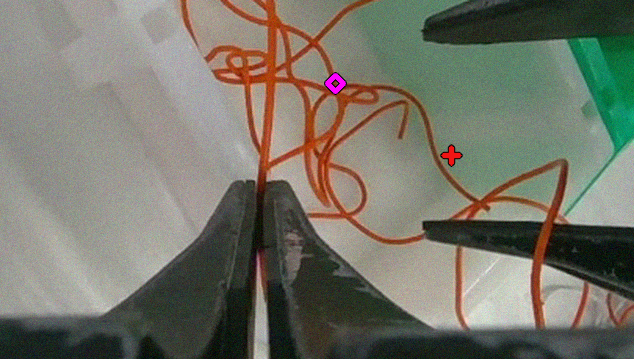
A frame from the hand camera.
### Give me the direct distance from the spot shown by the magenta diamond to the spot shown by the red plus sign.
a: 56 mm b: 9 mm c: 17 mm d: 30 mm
a

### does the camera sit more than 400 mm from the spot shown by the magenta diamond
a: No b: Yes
a

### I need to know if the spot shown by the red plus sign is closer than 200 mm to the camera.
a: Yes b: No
b

